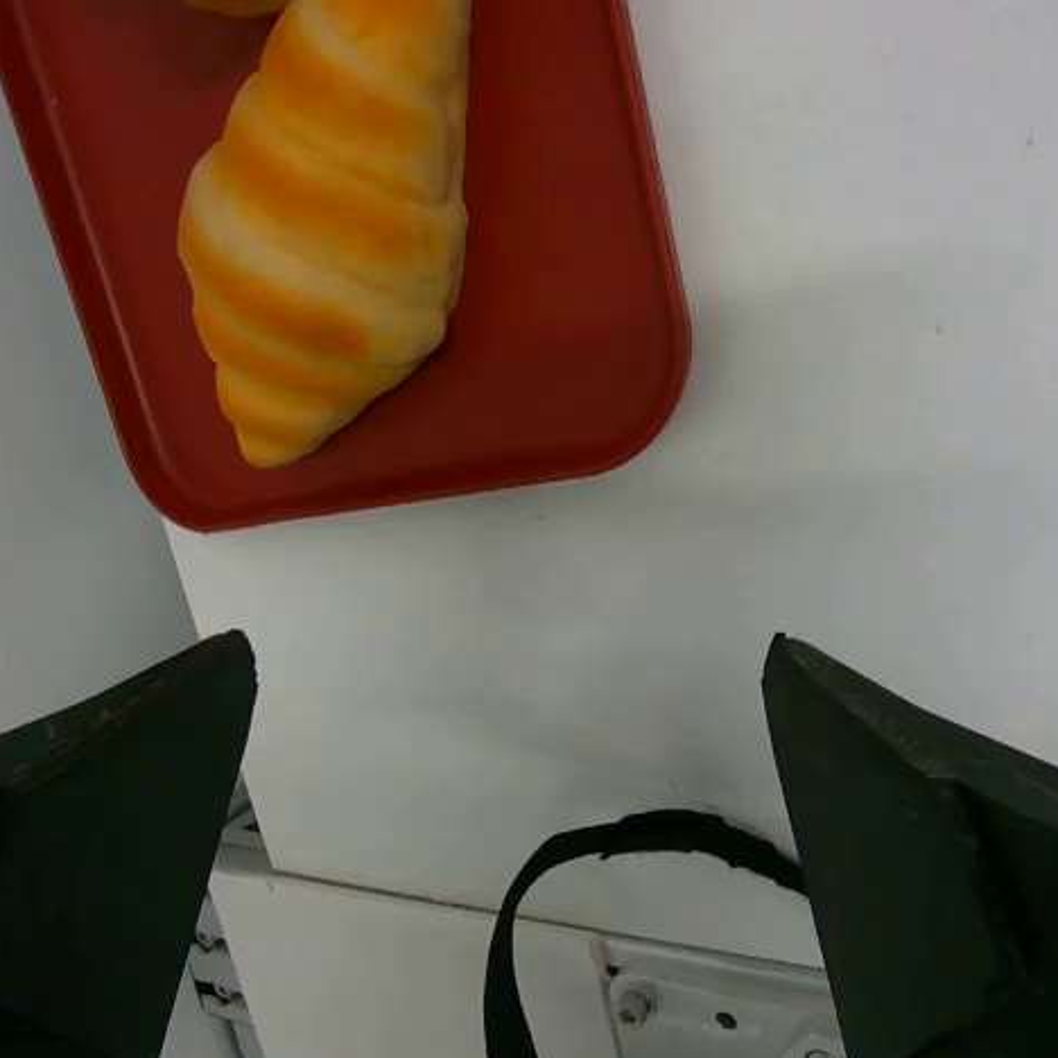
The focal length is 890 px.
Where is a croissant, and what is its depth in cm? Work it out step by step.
Pixel: (331, 215)
Endpoints: (177, 230), (464, 237)
Span in the image = √((464 − 177)² + (237 − 230)²) = 287 px
True span ≈ 7.5 cm
Depth = focal length × true span / span in the image = 890 × 7.5 / 287 = 23.3 cm
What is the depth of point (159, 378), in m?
0.318
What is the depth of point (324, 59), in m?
0.205
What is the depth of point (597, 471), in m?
0.235
